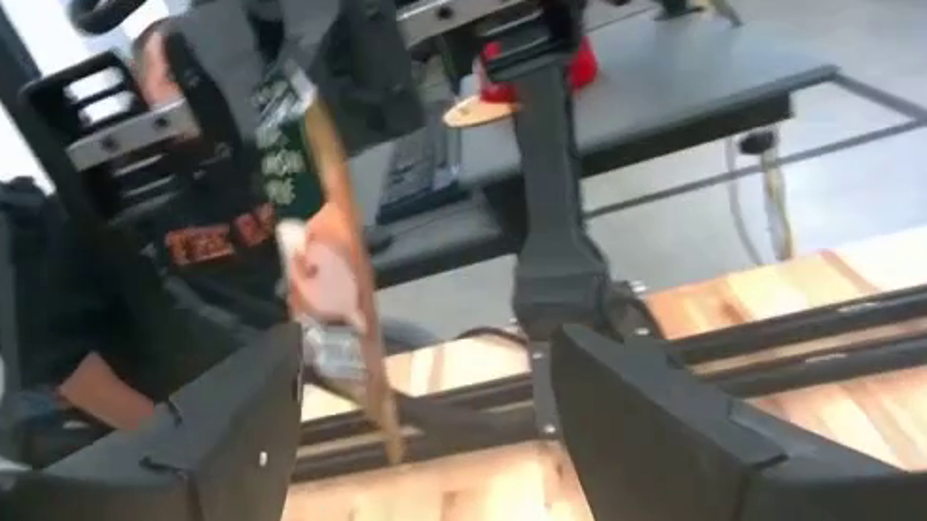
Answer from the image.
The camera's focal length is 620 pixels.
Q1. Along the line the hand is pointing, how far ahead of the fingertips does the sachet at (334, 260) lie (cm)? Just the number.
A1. 2.6

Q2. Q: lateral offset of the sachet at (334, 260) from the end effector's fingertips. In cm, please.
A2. 1.9 to the left

